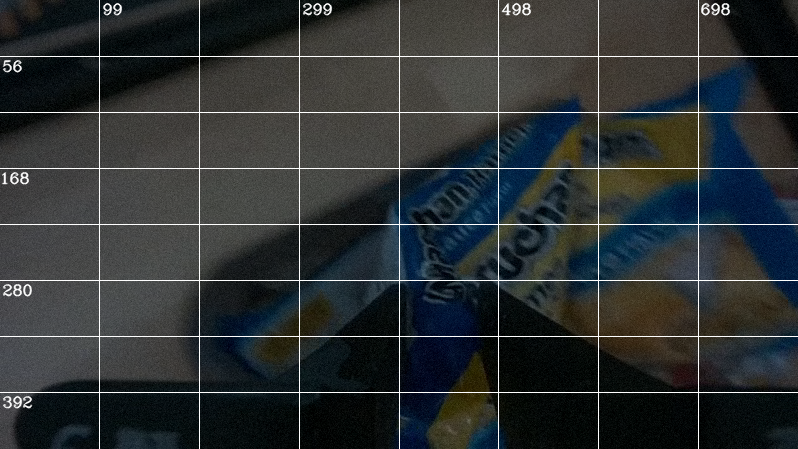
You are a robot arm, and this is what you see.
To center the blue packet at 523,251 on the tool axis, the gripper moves 0.03 m to the right and 0.01 m up.
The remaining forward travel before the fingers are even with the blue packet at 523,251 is 0.02 m.
